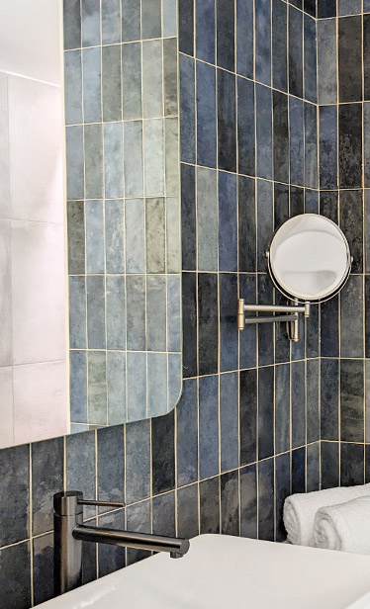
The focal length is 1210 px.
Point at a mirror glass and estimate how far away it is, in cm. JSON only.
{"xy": [309, 258], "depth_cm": 251.0}
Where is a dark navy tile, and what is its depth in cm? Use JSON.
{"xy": [206, 115], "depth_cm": 235.0}
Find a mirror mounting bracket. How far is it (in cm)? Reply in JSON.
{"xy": [273, 318], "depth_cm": 247.5}
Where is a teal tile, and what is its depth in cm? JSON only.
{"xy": [207, 219], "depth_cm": 235.0}
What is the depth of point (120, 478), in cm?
213.9
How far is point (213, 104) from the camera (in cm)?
237.0
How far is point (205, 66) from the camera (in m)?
2.347
